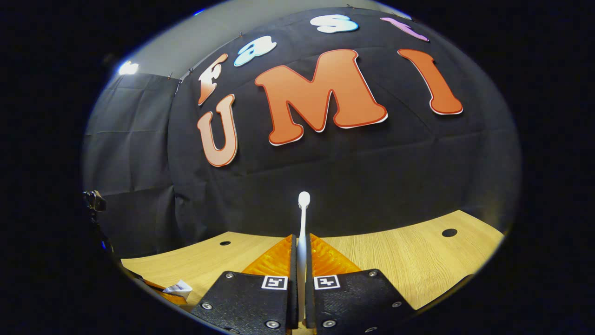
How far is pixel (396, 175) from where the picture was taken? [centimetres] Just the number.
36.0
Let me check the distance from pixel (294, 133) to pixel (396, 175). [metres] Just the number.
0.334
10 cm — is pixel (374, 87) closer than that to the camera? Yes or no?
no
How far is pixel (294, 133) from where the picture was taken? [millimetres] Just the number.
443
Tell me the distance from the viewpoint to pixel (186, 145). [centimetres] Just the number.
65.9
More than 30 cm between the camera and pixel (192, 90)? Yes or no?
yes
